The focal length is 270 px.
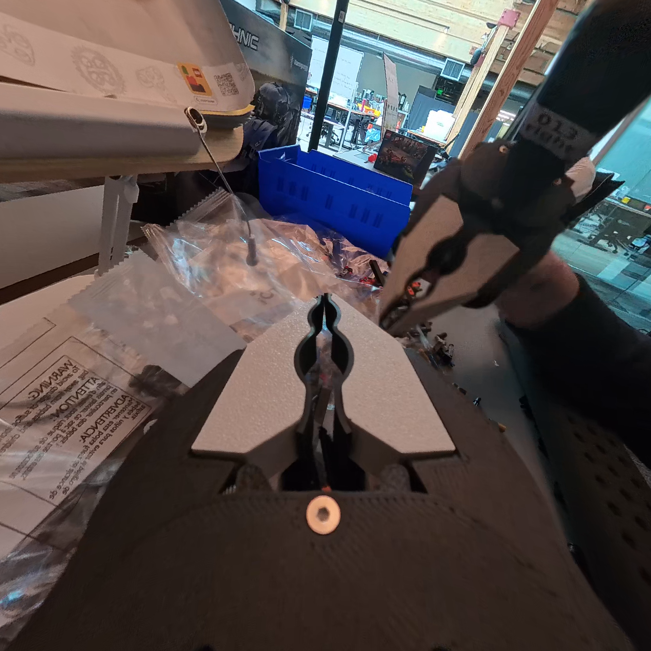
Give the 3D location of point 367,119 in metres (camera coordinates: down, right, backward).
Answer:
(-3.763, 0.765, -4.989)

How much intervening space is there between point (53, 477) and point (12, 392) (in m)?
0.068

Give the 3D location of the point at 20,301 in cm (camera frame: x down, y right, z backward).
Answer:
(-2.1, -26.6, -23.8)

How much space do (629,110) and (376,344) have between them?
166 millimetres

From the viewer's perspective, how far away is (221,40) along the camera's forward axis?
0.176m

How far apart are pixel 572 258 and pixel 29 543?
5.068m

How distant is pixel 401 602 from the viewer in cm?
4.0

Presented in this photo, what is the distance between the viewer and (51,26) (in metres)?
0.112

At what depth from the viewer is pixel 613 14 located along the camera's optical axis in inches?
4.21

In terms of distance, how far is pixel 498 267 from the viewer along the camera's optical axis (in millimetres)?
173

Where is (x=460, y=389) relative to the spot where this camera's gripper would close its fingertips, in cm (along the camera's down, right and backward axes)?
(8.7, 15.2, -15.6)

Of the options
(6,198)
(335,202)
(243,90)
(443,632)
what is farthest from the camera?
(6,198)

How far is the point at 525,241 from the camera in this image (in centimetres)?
17.6

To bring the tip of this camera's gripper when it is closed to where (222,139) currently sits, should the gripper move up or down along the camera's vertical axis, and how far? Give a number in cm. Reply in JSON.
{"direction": "up", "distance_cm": 11.9}

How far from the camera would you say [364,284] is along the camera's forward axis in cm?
36.9

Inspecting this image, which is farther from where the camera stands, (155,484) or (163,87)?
(163,87)

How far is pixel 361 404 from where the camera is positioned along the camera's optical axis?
7.5cm

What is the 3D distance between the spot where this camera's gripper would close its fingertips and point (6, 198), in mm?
1176

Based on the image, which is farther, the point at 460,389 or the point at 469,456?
the point at 460,389

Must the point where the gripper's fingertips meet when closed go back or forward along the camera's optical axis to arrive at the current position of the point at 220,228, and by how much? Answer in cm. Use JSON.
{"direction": "forward", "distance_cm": 17.4}

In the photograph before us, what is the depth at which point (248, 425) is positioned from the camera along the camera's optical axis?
0.069 meters

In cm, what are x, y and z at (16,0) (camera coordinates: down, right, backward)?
(-12.3, -11.7, -10.3)

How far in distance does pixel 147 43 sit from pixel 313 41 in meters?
6.489

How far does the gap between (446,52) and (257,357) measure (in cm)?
721.2

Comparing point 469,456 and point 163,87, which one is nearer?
point 469,456

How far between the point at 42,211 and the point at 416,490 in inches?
20.13

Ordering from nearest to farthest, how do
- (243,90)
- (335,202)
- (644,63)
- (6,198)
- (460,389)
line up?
(644,63)
(243,90)
(460,389)
(335,202)
(6,198)
